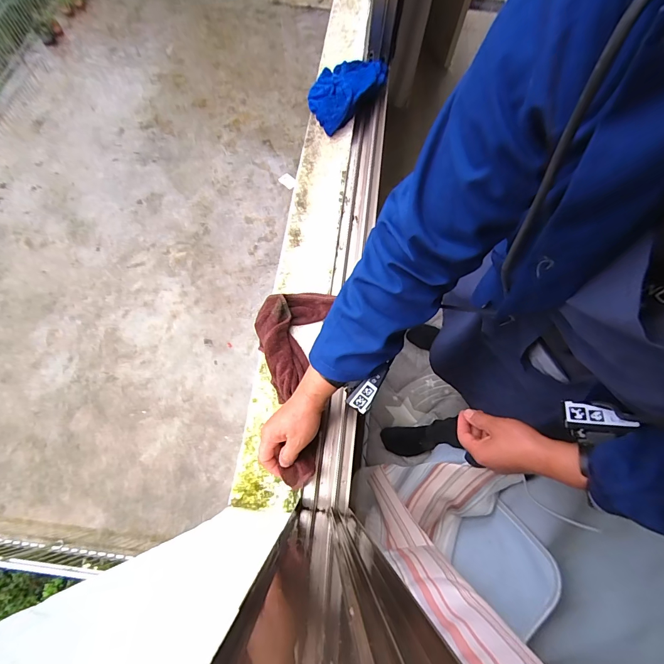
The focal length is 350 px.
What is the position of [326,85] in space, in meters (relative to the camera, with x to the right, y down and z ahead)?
(-0.013, -0.534, 0.755)

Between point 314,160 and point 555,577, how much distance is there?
0.91m

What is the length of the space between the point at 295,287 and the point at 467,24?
2.39 m

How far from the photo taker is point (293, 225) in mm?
677

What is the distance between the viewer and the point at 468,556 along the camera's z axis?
72.7cm

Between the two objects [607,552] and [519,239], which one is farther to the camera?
[607,552]

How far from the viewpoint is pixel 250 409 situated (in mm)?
553

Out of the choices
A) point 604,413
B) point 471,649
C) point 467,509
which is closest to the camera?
point 471,649

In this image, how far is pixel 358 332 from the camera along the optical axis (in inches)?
15.51

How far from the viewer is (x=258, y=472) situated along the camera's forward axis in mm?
515

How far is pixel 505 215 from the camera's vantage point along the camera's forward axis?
260 mm

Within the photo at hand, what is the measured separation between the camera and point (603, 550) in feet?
2.30

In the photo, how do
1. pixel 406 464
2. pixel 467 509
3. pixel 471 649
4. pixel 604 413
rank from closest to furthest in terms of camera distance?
pixel 471 649, pixel 604 413, pixel 467 509, pixel 406 464

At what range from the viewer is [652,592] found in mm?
655

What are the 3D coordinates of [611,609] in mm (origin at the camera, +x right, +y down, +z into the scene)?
(521, 516, 650)

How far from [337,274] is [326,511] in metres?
0.39

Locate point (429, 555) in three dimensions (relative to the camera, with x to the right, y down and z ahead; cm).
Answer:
(16.3, 37.4, 58.5)

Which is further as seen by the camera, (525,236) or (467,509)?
(467,509)

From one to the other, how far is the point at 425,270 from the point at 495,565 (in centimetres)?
65.9

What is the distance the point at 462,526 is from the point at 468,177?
777 millimetres

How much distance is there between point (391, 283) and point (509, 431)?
22.1cm

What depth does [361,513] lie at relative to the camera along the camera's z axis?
92.4cm

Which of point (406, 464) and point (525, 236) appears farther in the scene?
point (406, 464)
